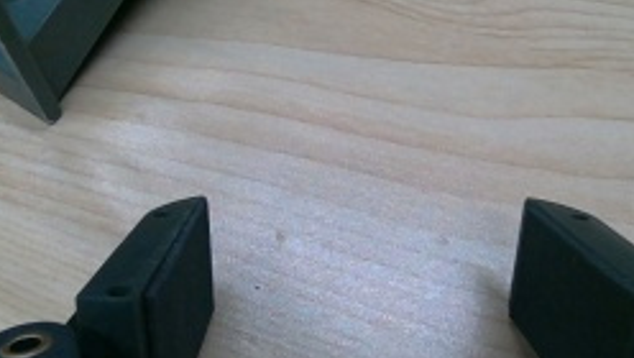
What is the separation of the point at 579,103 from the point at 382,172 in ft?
0.169

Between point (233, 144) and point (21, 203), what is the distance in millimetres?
46

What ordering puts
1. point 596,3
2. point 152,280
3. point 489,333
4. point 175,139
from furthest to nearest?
1. point 596,3
2. point 175,139
3. point 489,333
4. point 152,280

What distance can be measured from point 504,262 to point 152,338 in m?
0.073

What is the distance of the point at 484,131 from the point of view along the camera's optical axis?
128 mm

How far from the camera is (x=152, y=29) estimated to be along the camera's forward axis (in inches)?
5.73

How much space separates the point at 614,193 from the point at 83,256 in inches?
4.40

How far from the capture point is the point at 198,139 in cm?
12.7

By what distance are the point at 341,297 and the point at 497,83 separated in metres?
0.067

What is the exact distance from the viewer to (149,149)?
0.125 m

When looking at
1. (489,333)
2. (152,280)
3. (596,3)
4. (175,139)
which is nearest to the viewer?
(152,280)

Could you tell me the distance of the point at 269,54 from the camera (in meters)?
0.141

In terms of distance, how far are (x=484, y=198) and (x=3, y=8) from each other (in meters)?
0.102

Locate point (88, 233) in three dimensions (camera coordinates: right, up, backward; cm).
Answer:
(-4.7, -1.1, -11.3)

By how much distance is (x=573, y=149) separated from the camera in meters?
0.125

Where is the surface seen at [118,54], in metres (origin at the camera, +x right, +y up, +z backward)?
(-0.049, 0.031, -0.141)

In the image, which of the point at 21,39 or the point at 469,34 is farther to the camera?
the point at 469,34

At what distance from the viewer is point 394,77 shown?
0.137 metres

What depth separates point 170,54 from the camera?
14.1 cm

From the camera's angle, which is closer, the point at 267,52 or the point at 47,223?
the point at 47,223

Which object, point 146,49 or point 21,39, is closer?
point 21,39

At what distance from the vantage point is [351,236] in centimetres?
11.3

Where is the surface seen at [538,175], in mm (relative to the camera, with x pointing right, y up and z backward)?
(48, 1, -121)
